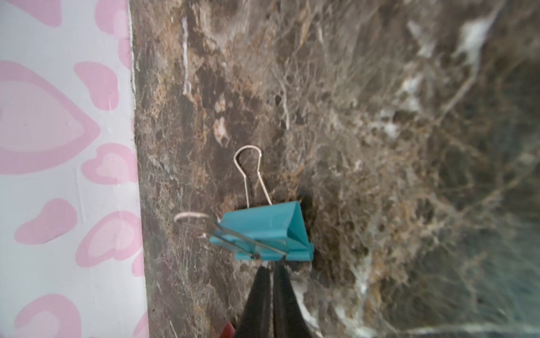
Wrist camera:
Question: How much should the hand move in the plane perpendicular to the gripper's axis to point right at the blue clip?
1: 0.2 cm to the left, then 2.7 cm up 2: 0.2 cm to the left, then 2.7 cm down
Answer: 1

